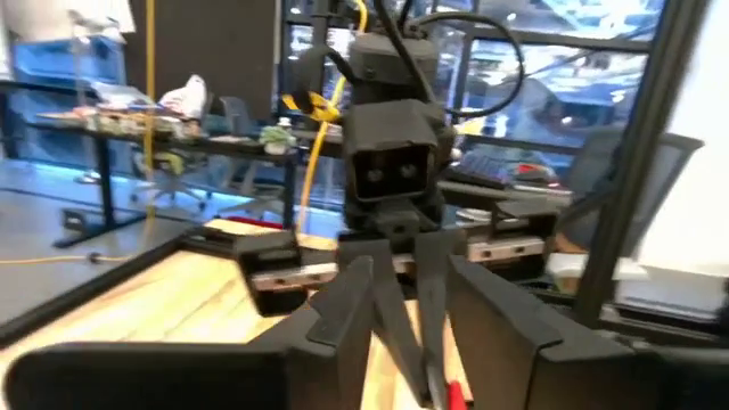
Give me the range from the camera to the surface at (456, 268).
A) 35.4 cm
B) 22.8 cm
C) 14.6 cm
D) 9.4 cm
D
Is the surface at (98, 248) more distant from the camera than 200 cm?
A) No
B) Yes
B
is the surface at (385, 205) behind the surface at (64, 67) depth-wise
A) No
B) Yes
A
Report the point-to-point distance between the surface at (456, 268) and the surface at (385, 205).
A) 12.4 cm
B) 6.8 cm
A
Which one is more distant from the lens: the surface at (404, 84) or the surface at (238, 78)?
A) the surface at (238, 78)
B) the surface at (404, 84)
A
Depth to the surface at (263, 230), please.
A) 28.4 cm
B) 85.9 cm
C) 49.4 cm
B
